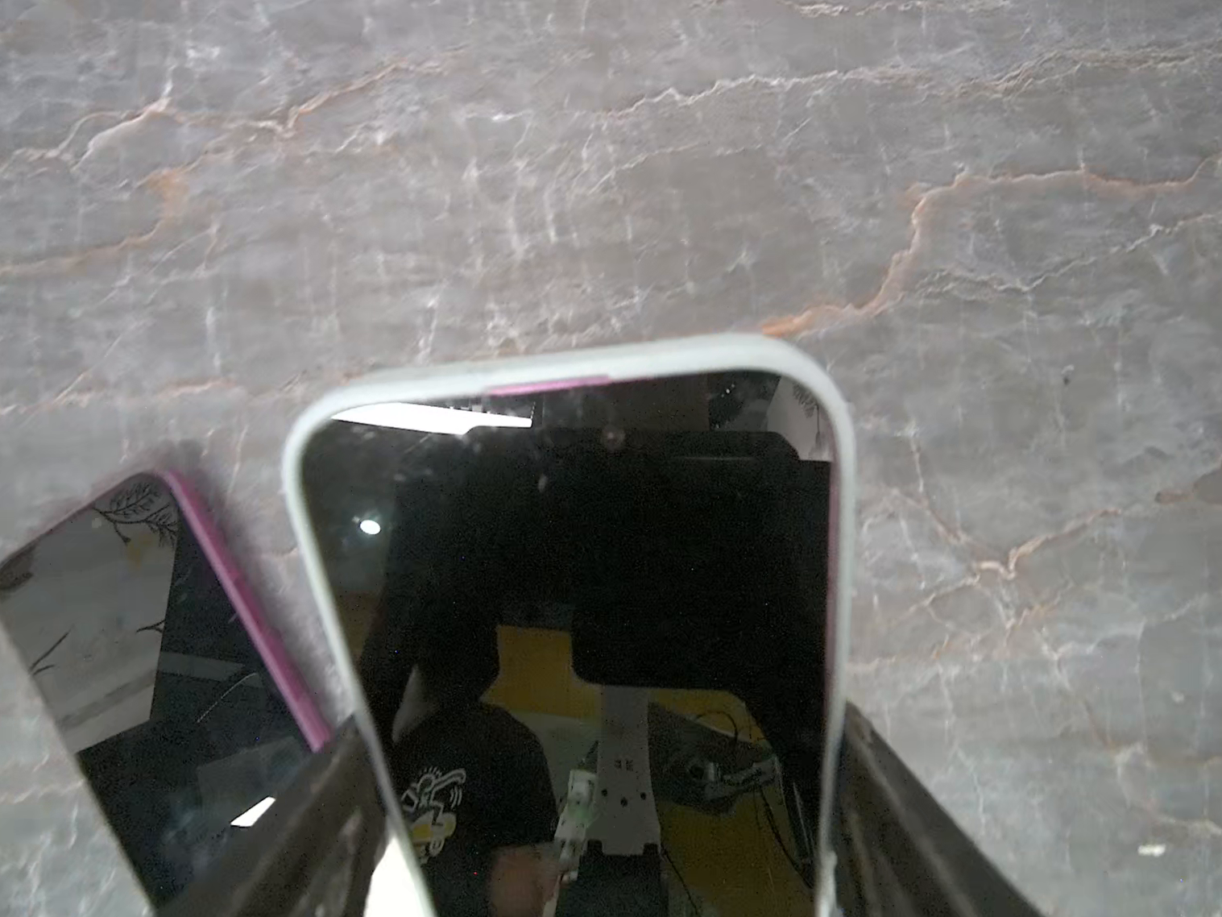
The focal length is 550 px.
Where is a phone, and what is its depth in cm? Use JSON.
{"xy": [187, 714], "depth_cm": 17.7}
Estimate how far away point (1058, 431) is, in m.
0.187
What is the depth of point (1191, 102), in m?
0.195
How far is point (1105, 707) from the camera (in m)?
0.181
